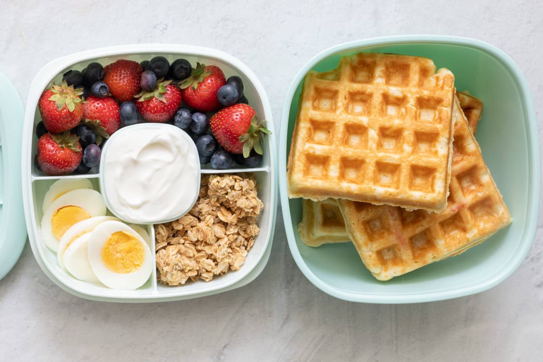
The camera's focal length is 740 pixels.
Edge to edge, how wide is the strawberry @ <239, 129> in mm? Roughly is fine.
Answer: 33 millimeters
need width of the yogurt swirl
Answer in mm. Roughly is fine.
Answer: 68 millimeters
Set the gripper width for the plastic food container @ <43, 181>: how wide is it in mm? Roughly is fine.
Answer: 192 millimeters
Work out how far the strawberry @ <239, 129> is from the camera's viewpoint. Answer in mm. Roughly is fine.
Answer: 493 millimeters
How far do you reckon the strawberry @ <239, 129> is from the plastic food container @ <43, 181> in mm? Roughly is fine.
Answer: 144 millimeters
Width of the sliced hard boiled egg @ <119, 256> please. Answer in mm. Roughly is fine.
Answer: 41 millimeters
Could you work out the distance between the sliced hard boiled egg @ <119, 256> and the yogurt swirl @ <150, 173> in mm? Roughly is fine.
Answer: 62 millimeters
